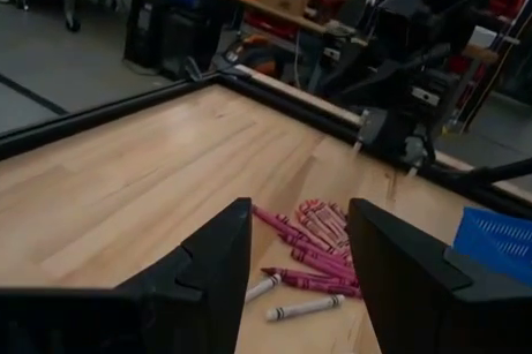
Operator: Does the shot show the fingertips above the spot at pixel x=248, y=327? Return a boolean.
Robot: True
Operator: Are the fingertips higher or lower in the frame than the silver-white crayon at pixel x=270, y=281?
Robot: Higher
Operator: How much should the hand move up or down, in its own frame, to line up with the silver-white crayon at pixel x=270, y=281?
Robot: Down: 6.8 in
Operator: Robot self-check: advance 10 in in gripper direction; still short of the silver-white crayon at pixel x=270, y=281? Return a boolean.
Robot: False
